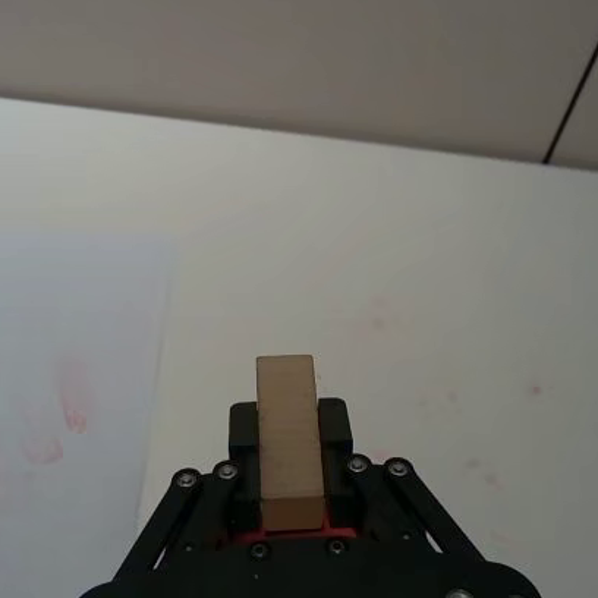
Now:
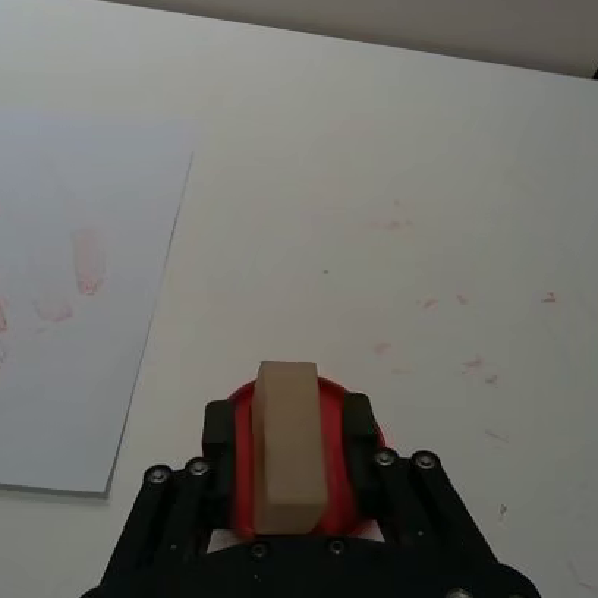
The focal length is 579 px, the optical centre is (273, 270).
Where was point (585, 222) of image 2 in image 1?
[555, 306]
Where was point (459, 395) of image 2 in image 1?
[460, 494]
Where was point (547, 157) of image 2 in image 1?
[512, 244]
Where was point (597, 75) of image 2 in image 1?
[546, 161]
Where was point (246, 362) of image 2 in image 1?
hidden
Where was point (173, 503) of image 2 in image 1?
on the gripper
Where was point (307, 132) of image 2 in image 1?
[284, 230]
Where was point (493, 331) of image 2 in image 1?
[484, 425]
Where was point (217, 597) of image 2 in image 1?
on the gripper
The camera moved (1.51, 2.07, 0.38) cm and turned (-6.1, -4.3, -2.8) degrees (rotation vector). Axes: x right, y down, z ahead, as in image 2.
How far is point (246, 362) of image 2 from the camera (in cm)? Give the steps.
Same point in image 1: hidden, so can't triangulate
Estimated depth: about 24.4 cm
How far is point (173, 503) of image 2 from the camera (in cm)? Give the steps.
Same point in image 1: it moves with the camera, so can't triangulate
Estimated depth: about 14.2 cm
